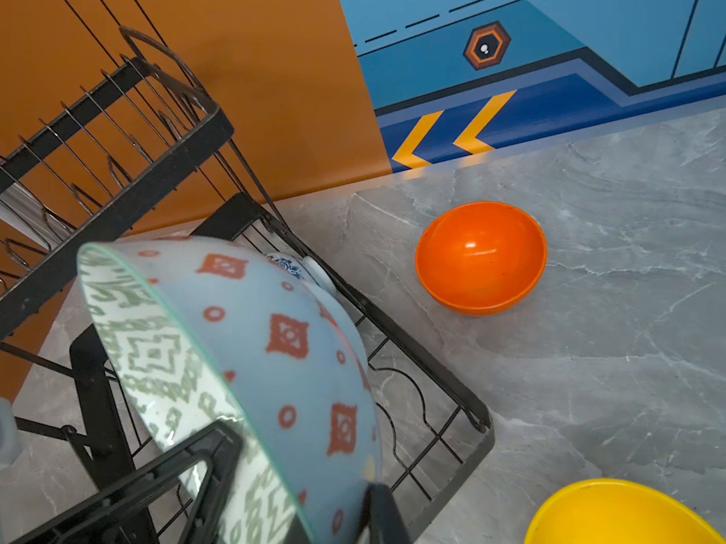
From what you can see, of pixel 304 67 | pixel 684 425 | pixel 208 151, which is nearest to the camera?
pixel 208 151

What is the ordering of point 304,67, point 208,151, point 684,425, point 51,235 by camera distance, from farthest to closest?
1. point 51,235
2. point 304,67
3. point 684,425
4. point 208,151

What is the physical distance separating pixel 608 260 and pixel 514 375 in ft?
0.458

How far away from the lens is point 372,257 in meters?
0.462

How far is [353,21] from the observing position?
409 mm

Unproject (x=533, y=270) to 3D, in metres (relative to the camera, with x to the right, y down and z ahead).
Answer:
(0.145, 0.000, 0.335)

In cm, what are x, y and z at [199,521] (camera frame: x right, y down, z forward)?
(-6.2, 8.8, 13.7)

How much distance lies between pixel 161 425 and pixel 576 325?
33.5 centimetres

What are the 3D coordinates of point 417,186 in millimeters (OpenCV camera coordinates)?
(69, -103, 500)

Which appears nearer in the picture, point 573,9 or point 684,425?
point 684,425

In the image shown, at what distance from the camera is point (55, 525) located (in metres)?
0.124

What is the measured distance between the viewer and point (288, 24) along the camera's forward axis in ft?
1.350

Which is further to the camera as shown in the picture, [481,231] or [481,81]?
[481,81]

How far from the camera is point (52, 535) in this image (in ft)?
0.405

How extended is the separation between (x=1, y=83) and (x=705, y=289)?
800mm

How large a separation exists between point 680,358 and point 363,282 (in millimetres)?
290

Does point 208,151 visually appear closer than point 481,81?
Yes

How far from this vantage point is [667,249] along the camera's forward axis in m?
0.358

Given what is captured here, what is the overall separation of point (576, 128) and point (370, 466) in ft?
1.721

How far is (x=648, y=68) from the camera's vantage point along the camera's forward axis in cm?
43.7

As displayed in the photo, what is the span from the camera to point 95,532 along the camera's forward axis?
13.3 centimetres

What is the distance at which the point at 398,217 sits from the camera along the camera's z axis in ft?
1.584

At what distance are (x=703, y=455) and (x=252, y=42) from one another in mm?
532
